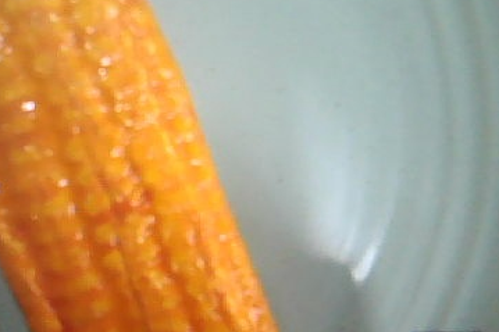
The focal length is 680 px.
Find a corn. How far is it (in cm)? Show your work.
Location: (113, 261)
Opposite edges: (10, 284), (227, 201)
Size in the image = √((227 - 10)² + (284 - 201)²) = 232 px
Actual size ≈ 3.5 cm
Distance = focal length × actual size / size in the image = 680 × 3.5 / 232 = 10.3 cm
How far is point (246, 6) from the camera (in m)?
0.139
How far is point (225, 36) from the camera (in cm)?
13.9
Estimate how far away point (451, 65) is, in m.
0.142
